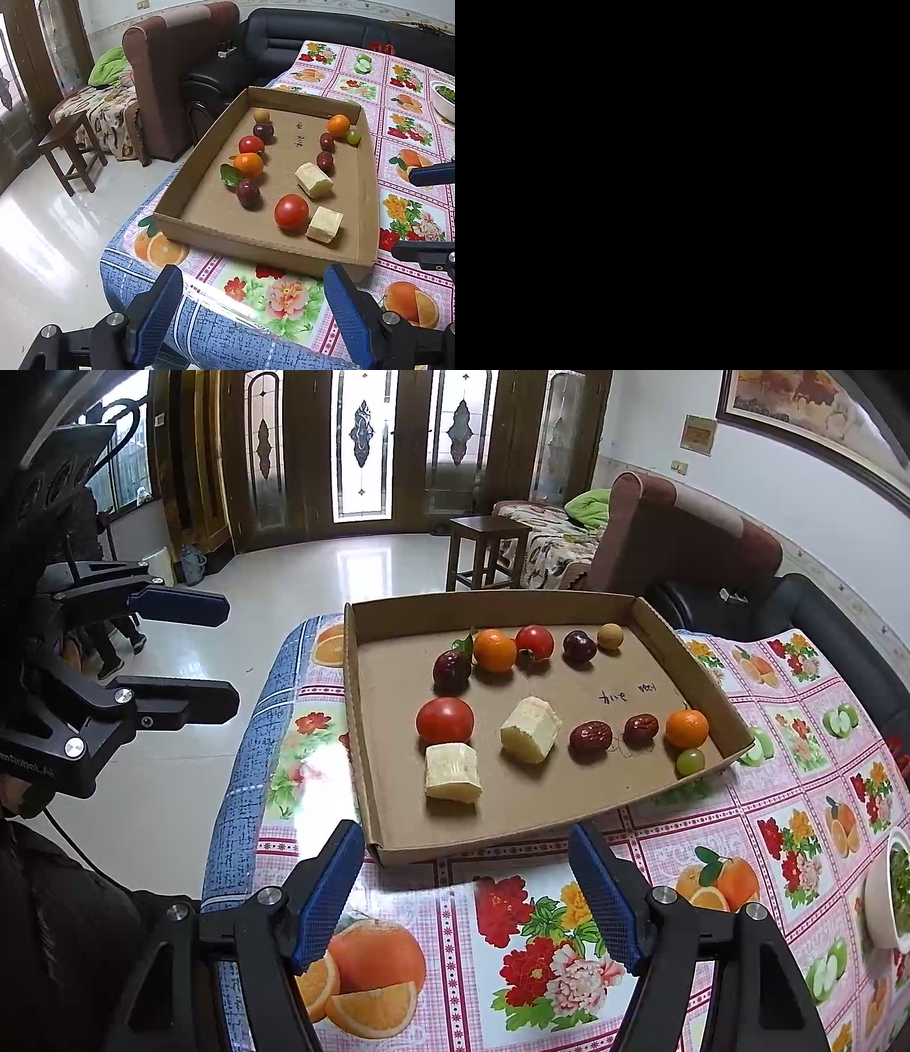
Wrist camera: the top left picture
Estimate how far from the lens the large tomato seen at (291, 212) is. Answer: About 21.6 centimetres.
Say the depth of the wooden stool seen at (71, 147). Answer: It's about 131.7 centimetres away.
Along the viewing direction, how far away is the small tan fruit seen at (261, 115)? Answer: Estimated at 35.9 centimetres.
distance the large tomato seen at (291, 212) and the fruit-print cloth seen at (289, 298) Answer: They're about 7.5 centimetres apart.
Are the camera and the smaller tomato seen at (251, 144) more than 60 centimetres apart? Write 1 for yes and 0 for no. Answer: 0
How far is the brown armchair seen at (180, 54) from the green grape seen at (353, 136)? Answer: My estimate is 123.0 centimetres.
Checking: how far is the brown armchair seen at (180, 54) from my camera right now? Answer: It's roughly 125.1 centimetres from the lens.
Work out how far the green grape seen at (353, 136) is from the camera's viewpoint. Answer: It's about 31.5 centimetres away.
